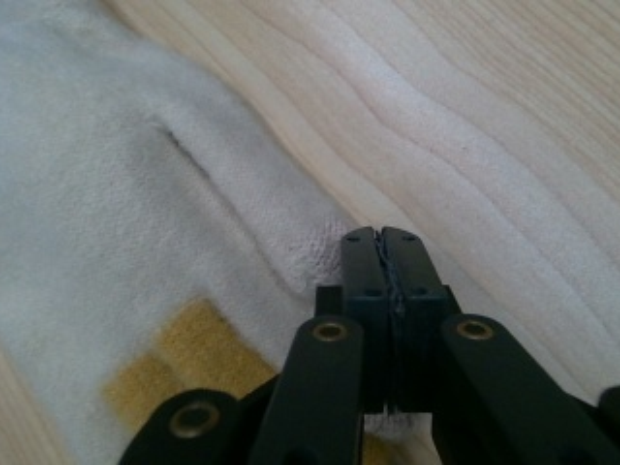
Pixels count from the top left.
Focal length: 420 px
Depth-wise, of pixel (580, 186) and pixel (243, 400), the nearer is pixel (243, 400).
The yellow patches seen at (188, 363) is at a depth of 9cm.
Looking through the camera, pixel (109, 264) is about 10cm away.
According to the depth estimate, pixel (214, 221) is 10cm from the camera.
